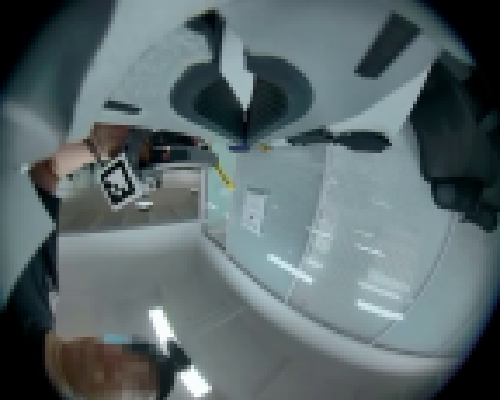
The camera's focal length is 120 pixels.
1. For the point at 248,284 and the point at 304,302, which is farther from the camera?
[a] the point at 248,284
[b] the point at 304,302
a
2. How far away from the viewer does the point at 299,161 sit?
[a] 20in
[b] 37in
b
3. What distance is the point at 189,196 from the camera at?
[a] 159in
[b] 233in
b
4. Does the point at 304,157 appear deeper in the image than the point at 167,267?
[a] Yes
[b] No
b
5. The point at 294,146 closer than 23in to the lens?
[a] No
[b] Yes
a
